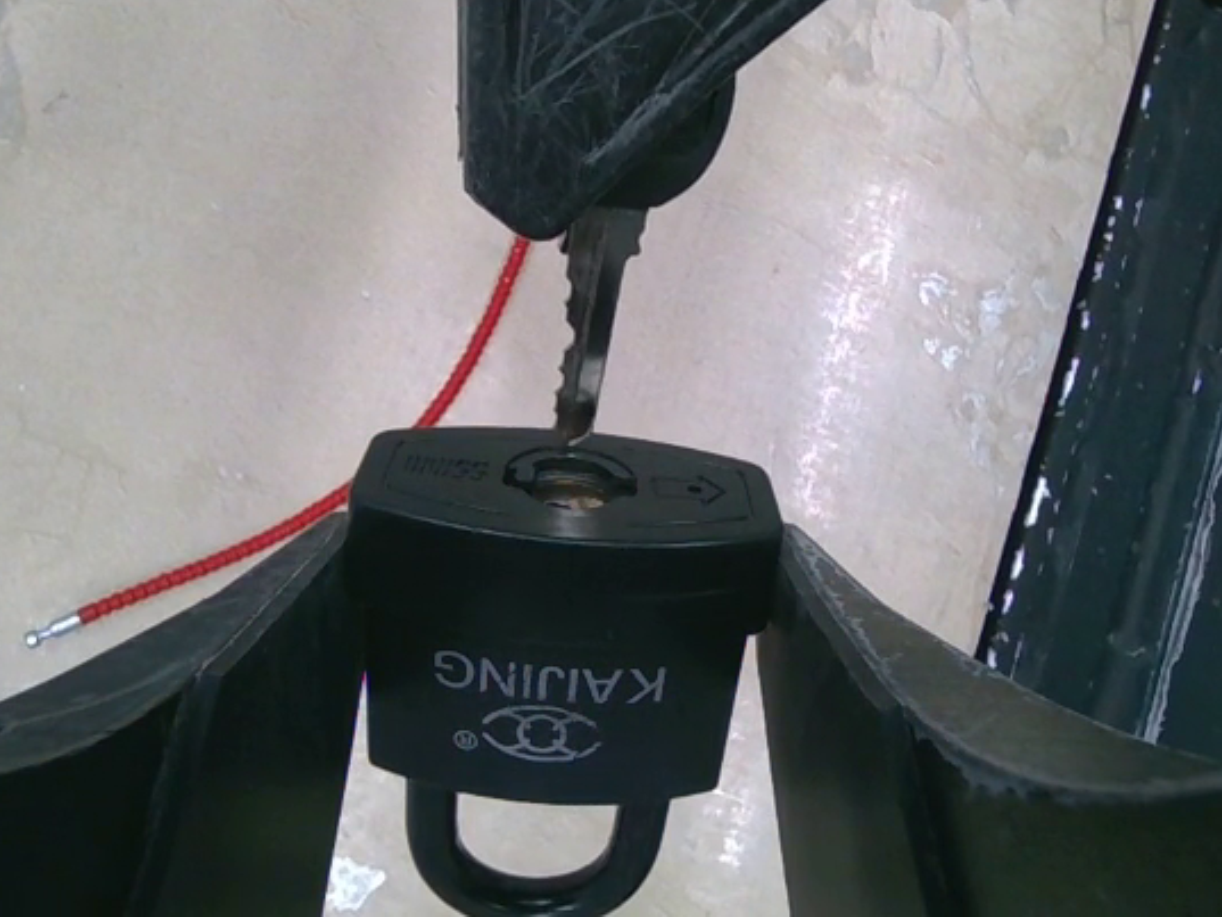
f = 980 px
Starting from the black padlock, which way in the image do you go to reach the key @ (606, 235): up or down?
1) up
2) down
Answer:
1) up
Is the black padlock too wide to be grasped by fingers that can open only to 2.7 centimetres?
1) No
2) Yes
Answer:
2) Yes
